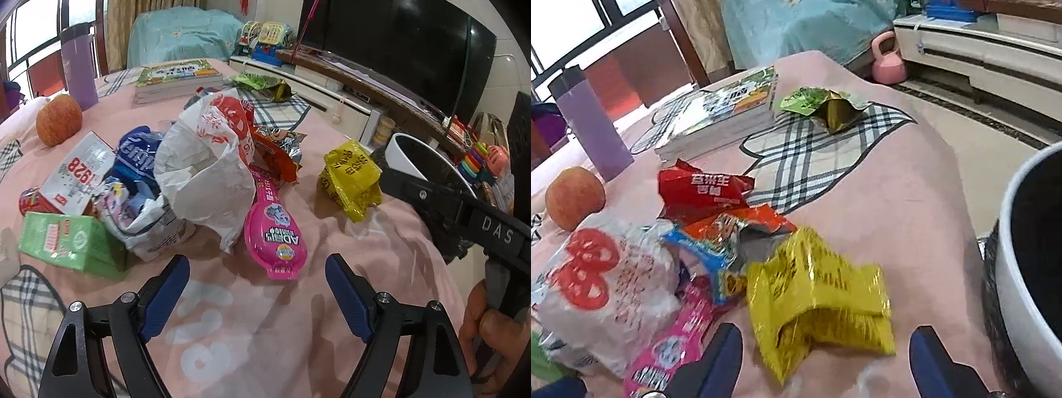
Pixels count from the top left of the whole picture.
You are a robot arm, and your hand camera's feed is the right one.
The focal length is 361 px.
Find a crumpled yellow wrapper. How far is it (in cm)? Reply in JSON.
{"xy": [821, 297], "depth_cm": 14.6}
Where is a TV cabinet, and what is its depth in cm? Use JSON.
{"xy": [1019, 59], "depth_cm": 92.0}
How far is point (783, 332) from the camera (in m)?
0.154
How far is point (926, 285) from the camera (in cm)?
17.5
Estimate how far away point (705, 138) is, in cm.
41.2
